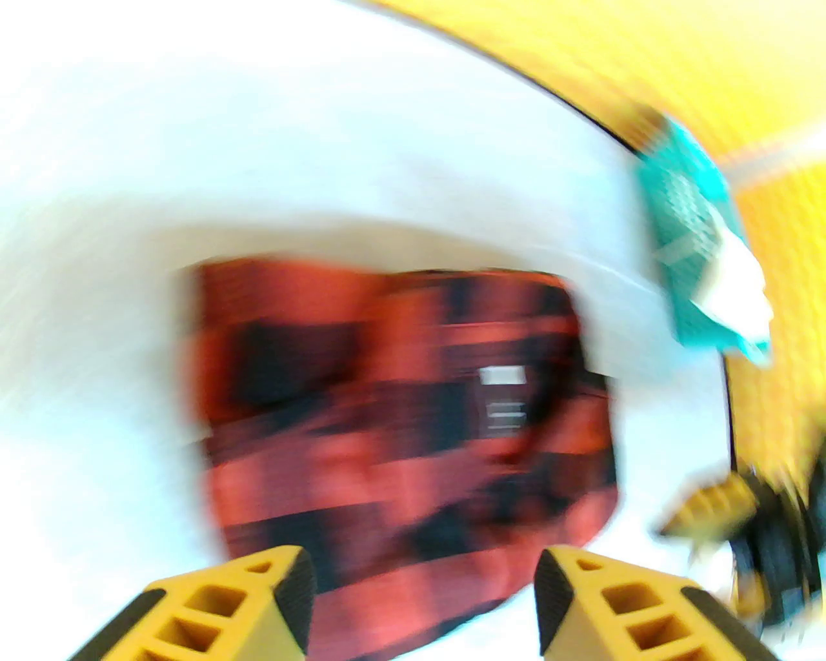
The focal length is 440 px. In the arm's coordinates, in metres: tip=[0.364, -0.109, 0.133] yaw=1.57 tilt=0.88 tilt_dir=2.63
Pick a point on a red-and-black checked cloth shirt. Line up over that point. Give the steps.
Red-and-black checked cloth shirt: at (371, 441)
Going straight down, the gripper lands at: (280, 503)
Error right in the picture: about 0.036 m
Error up in the picture: about 0.027 m
Picture right, in the arm's axes = (cos(yaw), sin(yaw)) = (cos(1.57), sin(1.57)) = (0.001, 1.000)
Picture up, in the arm's axes = (-sin(yaw), cos(yaw)) = (-1.000, 0.001)
Move = error right * picture right + error up * picture up = 0.036 * (0.001, 1.000) + 0.027 * (-1.000, 0.001) = (-0.027, 0.036) m
New position = tip + move = (0.364, -0.109) + (-0.027, 0.036) = (0.337, -0.073) m
Length of the move = sqrt((-0.027)^2 + 0.036^2) = 0.045 m
Lined up already (within 0.02 m)? 0.045 >= 0.02, so no
